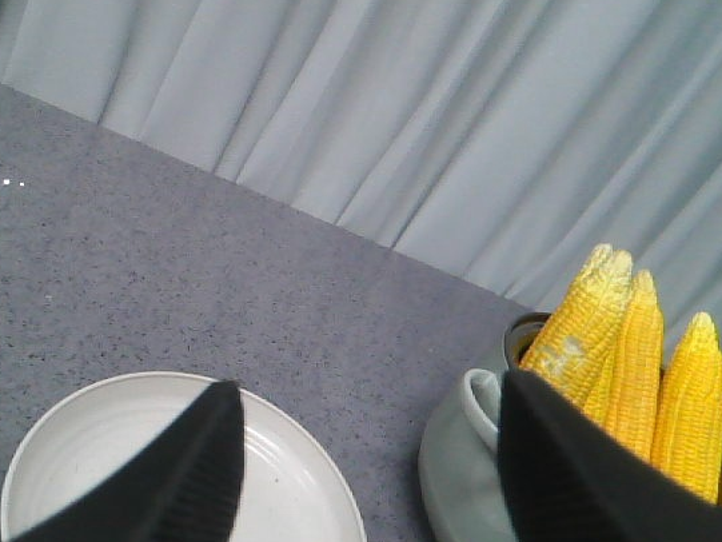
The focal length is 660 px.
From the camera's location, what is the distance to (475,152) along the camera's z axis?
30.95 inches

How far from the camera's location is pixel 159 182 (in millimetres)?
682

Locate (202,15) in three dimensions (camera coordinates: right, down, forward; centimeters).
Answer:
(-15.8, -25.5, 66.0)

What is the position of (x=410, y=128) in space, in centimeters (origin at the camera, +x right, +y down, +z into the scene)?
(5.7, -16.3, 75.3)

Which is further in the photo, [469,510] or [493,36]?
[493,36]

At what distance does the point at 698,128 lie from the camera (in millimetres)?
817

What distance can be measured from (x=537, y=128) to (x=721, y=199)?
0.949 ft

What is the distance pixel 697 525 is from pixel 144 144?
0.73 metres

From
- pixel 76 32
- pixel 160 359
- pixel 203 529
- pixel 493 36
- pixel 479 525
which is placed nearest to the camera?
pixel 203 529

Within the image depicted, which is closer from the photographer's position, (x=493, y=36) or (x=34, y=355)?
(x=34, y=355)

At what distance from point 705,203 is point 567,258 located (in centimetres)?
18.4

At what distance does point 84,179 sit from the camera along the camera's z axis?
0.62m

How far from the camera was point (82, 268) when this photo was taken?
514 mm

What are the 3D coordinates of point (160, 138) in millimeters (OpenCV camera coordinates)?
(-221, -147, 736)

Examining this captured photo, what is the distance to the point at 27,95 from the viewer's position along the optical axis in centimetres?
69.2

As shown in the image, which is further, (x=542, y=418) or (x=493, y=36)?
(x=493, y=36)

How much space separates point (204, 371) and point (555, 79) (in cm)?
51.0

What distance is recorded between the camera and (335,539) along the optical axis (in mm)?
401

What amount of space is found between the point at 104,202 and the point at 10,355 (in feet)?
0.72

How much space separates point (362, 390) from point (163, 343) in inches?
6.76

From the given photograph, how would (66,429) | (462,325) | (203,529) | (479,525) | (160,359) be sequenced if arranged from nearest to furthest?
(203,529), (66,429), (479,525), (160,359), (462,325)

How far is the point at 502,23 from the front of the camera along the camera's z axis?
2.317 feet

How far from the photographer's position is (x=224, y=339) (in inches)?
20.86
